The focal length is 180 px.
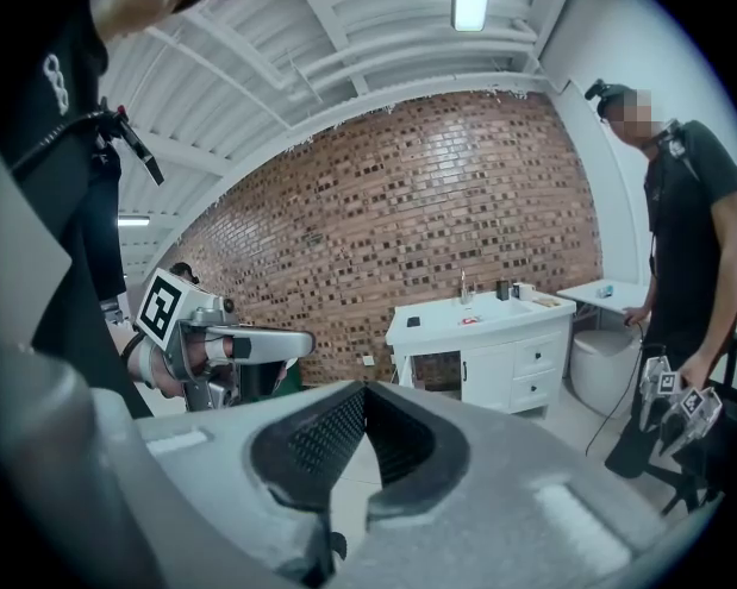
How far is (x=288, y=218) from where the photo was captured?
4.779 ft

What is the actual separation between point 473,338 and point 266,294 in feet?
5.818

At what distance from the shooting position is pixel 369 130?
115.3 centimetres

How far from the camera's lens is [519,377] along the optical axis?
2.508ft

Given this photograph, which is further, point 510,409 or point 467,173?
point 467,173

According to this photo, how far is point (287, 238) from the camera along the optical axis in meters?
1.491

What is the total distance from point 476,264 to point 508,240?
29.7cm

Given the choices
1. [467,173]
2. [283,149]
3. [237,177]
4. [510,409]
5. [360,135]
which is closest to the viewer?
[510,409]

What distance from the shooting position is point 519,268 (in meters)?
1.067

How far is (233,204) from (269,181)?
58.1cm

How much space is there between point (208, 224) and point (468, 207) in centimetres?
286.0

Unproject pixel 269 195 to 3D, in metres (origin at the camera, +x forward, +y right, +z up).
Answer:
(1.476, -0.948, 0.951)

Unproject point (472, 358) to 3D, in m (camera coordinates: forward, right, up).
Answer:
(0.822, 0.528, -0.328)

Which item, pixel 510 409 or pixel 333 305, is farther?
pixel 333 305

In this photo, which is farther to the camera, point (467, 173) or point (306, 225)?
point (306, 225)

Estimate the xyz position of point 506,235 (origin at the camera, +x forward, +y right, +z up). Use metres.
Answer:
(1.055, 0.969, 0.415)

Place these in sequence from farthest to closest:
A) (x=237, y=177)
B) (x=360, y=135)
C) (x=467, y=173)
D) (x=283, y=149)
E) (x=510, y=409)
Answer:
(x=237, y=177) → (x=283, y=149) → (x=360, y=135) → (x=467, y=173) → (x=510, y=409)

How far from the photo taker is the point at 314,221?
1398 mm

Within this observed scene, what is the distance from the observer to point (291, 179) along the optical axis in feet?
4.570

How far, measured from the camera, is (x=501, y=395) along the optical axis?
31.74 inches

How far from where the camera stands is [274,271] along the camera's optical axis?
1.587m

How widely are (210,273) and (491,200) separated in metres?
3.070

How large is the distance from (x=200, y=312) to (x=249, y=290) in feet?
6.330
